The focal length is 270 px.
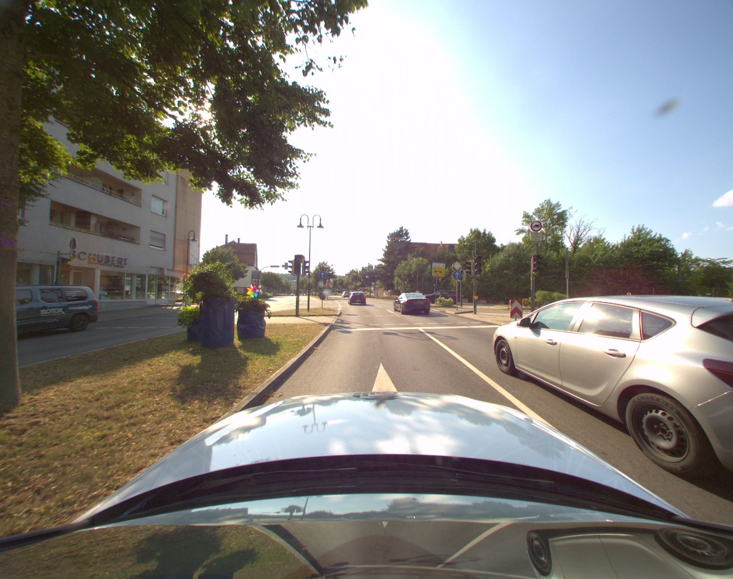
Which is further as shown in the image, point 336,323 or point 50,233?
point 50,233

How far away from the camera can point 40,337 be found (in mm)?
9506

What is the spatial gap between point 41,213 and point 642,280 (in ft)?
143

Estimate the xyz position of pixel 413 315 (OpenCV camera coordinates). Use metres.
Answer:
(2.53, 1.65, 16.59)

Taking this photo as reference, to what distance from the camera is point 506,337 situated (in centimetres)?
496

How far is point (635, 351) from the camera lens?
272 cm

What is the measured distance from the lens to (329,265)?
2362 inches

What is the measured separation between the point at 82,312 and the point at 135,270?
10.9m

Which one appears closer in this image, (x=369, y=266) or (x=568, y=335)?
(x=568, y=335)

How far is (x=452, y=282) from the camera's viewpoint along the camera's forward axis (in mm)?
38047

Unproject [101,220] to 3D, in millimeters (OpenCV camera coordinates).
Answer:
(-19011, -4708, 19263)

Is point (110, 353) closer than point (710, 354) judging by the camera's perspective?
No

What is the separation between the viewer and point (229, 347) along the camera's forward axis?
22.2 ft

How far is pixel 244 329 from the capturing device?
7.96 metres

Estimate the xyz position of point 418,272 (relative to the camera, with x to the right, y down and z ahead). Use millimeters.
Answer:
(6662, -2119, 39378)

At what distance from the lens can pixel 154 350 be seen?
6.45 meters

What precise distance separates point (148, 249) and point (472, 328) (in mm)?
23638

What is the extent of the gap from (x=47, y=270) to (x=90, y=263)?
5.77ft

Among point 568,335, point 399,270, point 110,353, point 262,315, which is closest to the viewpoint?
point 568,335

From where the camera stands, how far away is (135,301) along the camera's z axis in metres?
19.8

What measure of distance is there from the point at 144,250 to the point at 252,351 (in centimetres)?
2057

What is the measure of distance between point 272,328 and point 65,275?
13330 millimetres

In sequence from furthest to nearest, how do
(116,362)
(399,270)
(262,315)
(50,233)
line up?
(399,270) → (50,233) → (262,315) → (116,362)
